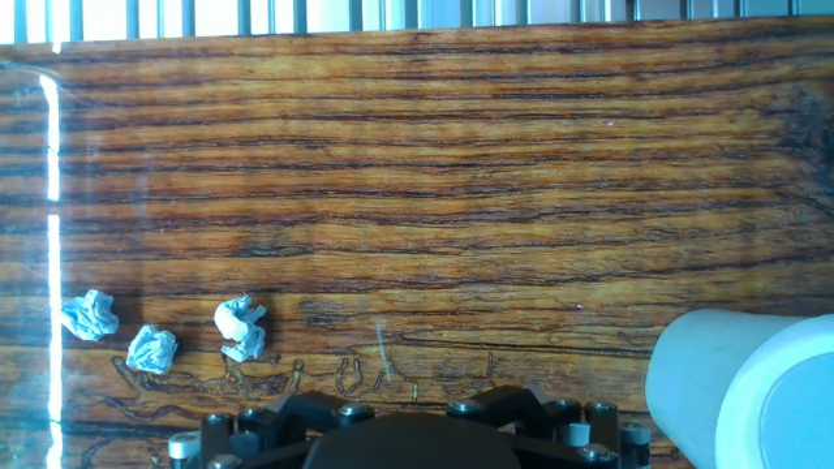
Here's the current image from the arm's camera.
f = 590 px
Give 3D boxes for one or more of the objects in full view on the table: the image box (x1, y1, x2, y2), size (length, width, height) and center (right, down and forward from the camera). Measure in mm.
1. crumpled paper ball: [60, 289, 119, 341]; [32, 31, 30]; [-222, 56, 410] mm
2. crumpled paper ball: [126, 324, 177, 374]; [28, 27, 24]; [-180, 79, 413] mm
3. crumpled paper ball: [214, 296, 266, 362]; [44, 30, 18]; [-124, 67, 417] mm

